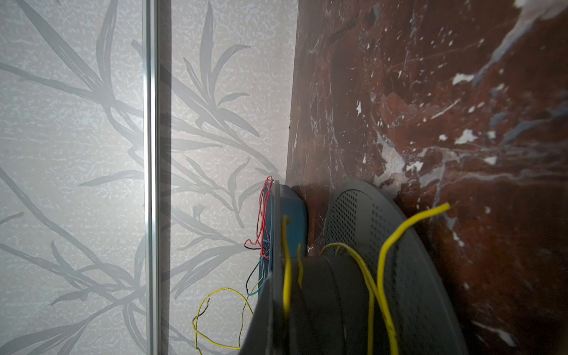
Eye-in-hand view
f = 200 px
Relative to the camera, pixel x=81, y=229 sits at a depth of 584 mm.
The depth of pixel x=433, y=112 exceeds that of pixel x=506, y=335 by 37 mm.
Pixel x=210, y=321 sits 675 mm from the camera.
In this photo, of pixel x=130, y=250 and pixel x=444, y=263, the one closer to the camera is pixel x=444, y=263.
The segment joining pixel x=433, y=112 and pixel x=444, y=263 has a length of 77 mm.
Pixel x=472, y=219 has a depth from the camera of 91 mm.
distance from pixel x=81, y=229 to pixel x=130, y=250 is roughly 143 mm
